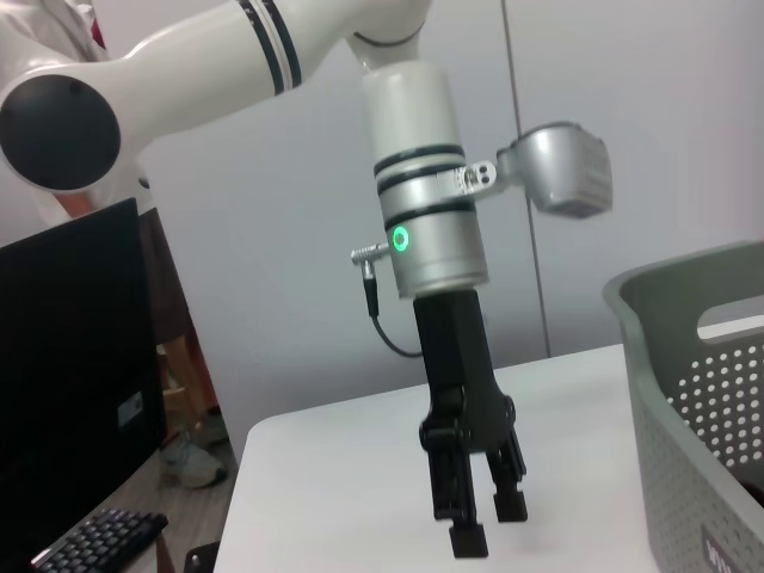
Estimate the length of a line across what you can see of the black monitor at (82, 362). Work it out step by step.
Physical size ≈ 36.5 cm
Edge pixels: (82, 217), (82, 517)
Size in pixels = 517 − 217 = 300 px
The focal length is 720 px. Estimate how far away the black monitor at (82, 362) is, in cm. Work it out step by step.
Distance = focal length × physical size / size in pixels = 720 × 36.5 / 300 = 87.6 cm
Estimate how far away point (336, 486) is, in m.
0.631
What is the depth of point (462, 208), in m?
0.423
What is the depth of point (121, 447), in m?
0.928
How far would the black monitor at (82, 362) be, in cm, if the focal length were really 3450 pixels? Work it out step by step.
Distance = focal length × physical size / size in pixels = 3450 × 36.5 / 300 = 419.8 cm
